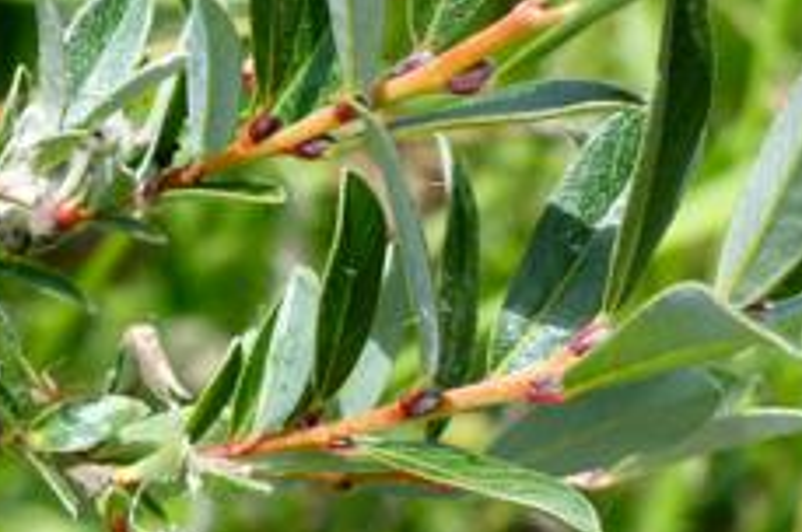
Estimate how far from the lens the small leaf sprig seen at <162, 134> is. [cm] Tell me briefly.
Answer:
Looks like 23.0 centimeters.
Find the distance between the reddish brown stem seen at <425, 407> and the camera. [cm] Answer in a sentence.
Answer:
It's 22.3 centimeters away.
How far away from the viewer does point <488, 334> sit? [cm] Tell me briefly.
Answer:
23.1 centimeters.
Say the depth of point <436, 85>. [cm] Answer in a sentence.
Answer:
Its depth is about 22.0 centimeters.
